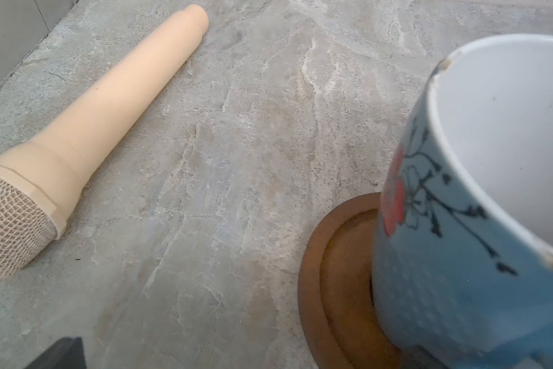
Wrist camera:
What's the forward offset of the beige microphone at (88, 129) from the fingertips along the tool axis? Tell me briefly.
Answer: About 0.119 metres.
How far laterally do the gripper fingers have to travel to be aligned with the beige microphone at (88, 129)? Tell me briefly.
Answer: Should be 0.091 metres to the left.
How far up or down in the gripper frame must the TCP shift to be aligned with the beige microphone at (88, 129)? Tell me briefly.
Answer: Move 0.011 metres up.
